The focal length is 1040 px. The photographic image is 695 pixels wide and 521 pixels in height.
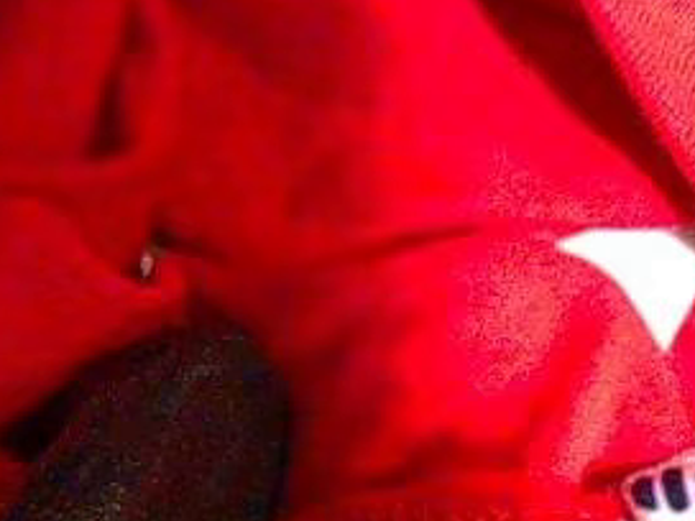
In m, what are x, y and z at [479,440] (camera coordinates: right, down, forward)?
(0.013, 0.018, 0.098)

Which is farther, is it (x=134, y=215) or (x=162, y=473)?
(x=134, y=215)

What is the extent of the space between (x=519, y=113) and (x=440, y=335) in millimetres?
24

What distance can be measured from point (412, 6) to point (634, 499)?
0.173 feet

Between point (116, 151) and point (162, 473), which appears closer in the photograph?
point (162, 473)

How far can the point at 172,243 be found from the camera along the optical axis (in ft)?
0.341

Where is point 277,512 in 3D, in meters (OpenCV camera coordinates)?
(-0.006, 0.022, 0.091)

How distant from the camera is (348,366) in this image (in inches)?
3.81

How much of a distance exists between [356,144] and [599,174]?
2.4 centimetres

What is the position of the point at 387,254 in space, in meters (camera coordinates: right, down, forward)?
(0.004, 0.000, 0.099)

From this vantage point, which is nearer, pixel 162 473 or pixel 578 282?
pixel 162 473

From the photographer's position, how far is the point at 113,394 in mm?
85

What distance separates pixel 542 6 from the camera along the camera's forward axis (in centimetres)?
9.2

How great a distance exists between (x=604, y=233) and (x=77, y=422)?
5.1cm

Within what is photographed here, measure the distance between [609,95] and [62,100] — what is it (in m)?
0.051

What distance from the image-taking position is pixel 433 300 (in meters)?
0.100

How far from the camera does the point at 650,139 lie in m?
0.092

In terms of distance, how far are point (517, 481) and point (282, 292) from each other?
0.096 ft

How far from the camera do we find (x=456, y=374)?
99mm

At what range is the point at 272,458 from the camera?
0.091 meters

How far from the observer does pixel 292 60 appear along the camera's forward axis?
10.4 centimetres
